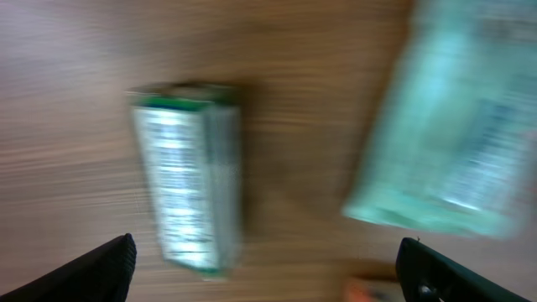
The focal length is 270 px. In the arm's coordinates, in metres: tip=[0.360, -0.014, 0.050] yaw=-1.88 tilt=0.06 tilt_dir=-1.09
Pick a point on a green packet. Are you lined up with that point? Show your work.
Green packet: at (442, 181)
Where the gripper would land: (261, 171)
Offset right in the image ~ 0.103 m
Offset up in the image ~ -0.006 m
Image right, in the arm's axes = (cos(yaw), sin(yaw)) = (cos(-1.88), sin(-1.88)) = (-0.304, -0.953)
Image up, in the arm's axes = (-sin(yaw), cos(yaw)) = (0.953, -0.304)
Move = offset right * image right + offset up * image up = 0.103 * (-0.304, -0.953) + (-0.006) * (0.953, -0.304) = (-0.037, -0.096) m
New position = tip + move = (0.360, -0.014) + (-0.037, -0.096) = (0.323, -0.110) m
Distance to move = sqrt((-0.037)**2 + (-0.096)**2) = 0.103 m
Lined up (within 0.02 m)? 0.103 >= 0.02, so no
